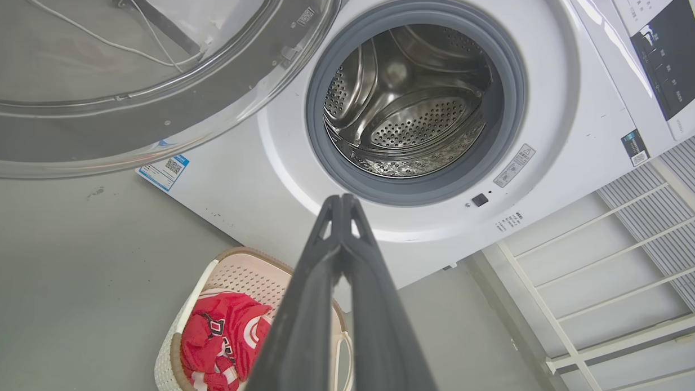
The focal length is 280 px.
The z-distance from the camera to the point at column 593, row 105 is 0.379 m.
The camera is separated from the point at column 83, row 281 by 0.425 m.
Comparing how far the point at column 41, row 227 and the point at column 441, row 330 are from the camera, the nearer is the point at column 41, row 227.
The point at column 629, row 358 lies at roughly 1.278 m from the camera.
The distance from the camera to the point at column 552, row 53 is 0.359 m.
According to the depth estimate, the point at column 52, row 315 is 0.379 m from the camera.
